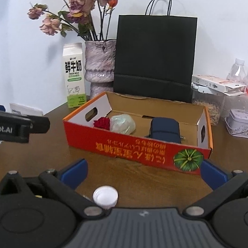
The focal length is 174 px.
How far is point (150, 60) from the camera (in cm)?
50.8
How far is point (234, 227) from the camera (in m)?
0.04
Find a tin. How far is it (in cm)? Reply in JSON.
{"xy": [243, 123], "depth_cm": 46.4}
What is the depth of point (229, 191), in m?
0.07
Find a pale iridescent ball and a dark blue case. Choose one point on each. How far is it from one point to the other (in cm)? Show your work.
Pale iridescent ball: pixel (122, 123), depth ≈ 41.9 cm
Dark blue case: pixel (164, 129), depth ≈ 40.5 cm
Gap in the image plane ≈ 10.2 cm
Depth gap = 41.9 - 40.5 = 1.4 cm
Total distance = sqrt(gap in the image plane^2 + depth gap^2) = sqrt(10.2^2 + 1.4^2) = 10.3 cm
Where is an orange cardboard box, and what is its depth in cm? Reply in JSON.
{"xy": [135, 153], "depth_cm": 35.2}
